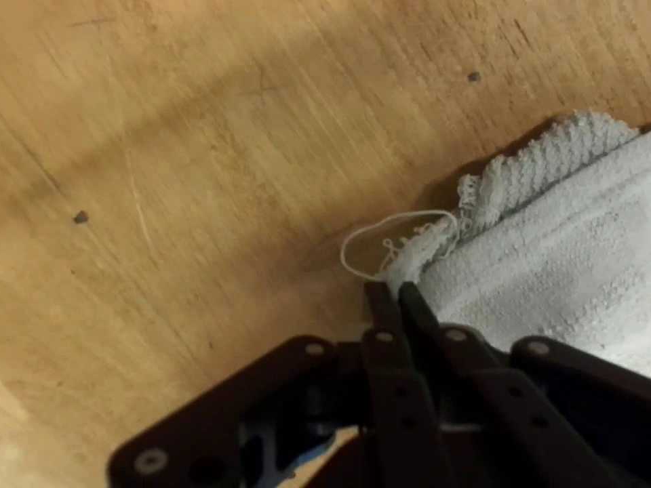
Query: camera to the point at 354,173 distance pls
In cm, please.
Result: about 21.0 cm
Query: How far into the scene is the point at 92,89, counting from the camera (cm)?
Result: about 19.4 cm
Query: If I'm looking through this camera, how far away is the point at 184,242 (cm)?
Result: about 21.2 cm
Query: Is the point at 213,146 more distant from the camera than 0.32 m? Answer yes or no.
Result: no
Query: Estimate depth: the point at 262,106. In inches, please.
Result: about 7.9 in
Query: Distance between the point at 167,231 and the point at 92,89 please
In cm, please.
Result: about 6.4 cm
